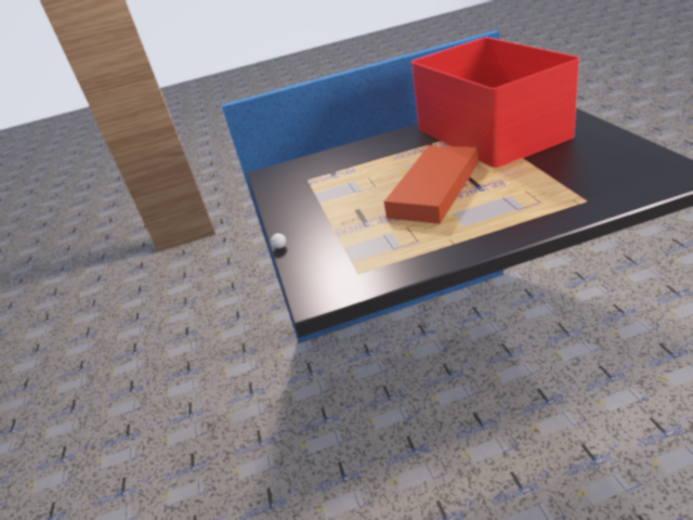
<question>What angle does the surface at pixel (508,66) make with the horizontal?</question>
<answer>roughly 90°</answer>
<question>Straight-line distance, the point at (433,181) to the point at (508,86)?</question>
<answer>roughly 0.210m</answer>
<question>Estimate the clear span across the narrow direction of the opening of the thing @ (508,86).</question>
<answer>roughly 0.193m</answer>
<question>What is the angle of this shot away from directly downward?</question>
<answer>roughly 55°</answer>
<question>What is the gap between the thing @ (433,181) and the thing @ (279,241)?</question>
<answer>roughly 0.179m</answer>
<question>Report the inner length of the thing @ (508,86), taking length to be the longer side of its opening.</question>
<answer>roughly 0.282m</answer>
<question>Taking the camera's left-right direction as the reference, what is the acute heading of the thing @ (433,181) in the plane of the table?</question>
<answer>roughly 63°</answer>
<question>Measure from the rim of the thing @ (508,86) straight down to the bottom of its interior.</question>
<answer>roughly 0.151m</answer>
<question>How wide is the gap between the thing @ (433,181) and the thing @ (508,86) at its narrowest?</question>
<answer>roughly 0.008m</answer>
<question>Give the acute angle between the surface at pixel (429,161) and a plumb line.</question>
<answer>roughly 90°</answer>
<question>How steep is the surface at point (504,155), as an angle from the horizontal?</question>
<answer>roughly 90°</answer>
